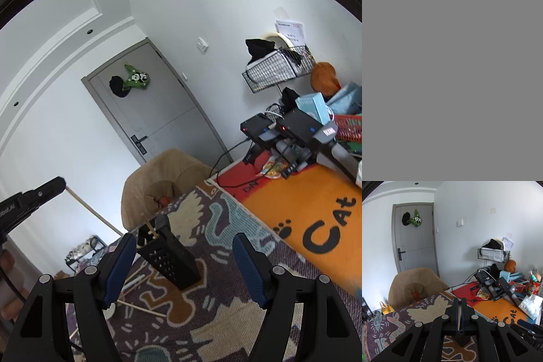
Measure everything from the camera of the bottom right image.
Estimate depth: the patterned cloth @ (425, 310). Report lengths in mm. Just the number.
445
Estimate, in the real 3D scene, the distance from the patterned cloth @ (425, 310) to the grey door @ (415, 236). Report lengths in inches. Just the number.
57.2
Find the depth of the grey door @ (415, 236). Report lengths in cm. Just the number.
144.7
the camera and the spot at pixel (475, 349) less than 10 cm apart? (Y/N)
N
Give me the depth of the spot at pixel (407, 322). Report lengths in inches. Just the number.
14.0
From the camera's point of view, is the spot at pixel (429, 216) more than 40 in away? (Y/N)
Y
